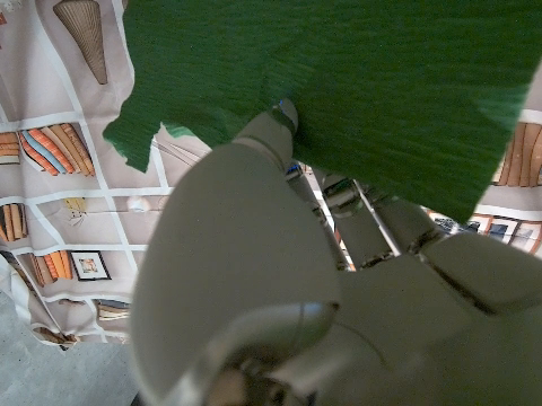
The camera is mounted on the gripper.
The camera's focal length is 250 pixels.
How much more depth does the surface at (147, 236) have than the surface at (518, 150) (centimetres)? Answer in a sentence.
In this image, the surface at (147, 236) is behind the surface at (518, 150) by roughly 24.7 cm.

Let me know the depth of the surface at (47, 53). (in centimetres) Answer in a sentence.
From the lens, the surface at (47, 53) is about 51.5 cm away.

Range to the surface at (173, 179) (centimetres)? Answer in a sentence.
The surface at (173, 179) has a depth from the camera of 56.3 cm.

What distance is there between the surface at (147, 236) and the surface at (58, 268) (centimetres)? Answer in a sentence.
The distance from the surface at (147, 236) to the surface at (58, 268) is 34.5 cm.

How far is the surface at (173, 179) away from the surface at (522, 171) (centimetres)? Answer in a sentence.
Measured point to point, the surface at (173, 179) and the surface at (522, 171) are 67.1 cm apart.

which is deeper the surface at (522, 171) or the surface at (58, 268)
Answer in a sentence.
Of the surface at (522, 171) and the surface at (58, 268), the more distant from the viewpoint is the surface at (58, 268).

